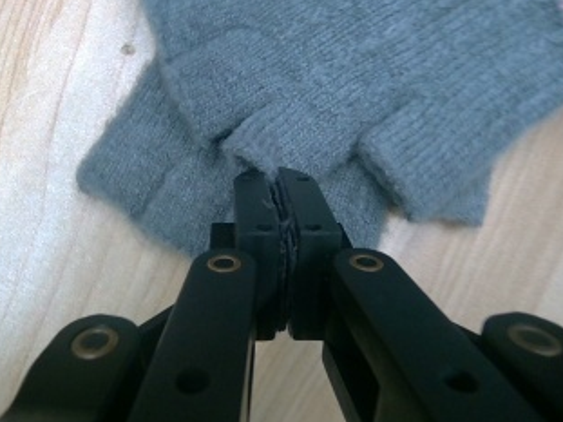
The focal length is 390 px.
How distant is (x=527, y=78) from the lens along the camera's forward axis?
0.127 metres

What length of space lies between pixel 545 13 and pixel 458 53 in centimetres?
3.0

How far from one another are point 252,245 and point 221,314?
0.022 meters

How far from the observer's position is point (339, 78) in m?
0.121

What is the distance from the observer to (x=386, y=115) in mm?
123

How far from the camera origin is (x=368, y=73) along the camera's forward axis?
0.404 ft

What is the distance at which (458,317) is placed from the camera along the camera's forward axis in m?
0.126

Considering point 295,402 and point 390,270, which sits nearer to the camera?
point 390,270

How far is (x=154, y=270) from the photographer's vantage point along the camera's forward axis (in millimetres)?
116

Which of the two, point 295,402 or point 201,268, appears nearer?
point 201,268

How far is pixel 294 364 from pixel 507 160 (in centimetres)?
9.3

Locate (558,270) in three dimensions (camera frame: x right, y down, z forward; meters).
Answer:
(0.087, 0.019, 0.131)

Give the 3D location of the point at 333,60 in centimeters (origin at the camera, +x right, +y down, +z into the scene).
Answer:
(1.6, -4.6, 12.2)

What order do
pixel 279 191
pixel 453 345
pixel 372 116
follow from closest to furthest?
pixel 453 345, pixel 279 191, pixel 372 116

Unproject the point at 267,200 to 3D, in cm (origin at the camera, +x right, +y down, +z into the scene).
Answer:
(-0.4, -0.3, 9.3)

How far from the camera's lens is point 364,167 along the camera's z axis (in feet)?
0.356

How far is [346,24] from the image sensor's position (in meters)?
0.124

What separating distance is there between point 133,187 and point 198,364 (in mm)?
77

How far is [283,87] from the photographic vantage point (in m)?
0.108

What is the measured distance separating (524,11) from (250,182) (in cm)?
10.5

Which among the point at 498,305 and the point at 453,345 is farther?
the point at 498,305

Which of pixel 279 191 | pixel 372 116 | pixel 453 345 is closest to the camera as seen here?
pixel 453 345

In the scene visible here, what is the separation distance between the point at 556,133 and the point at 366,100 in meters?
0.064
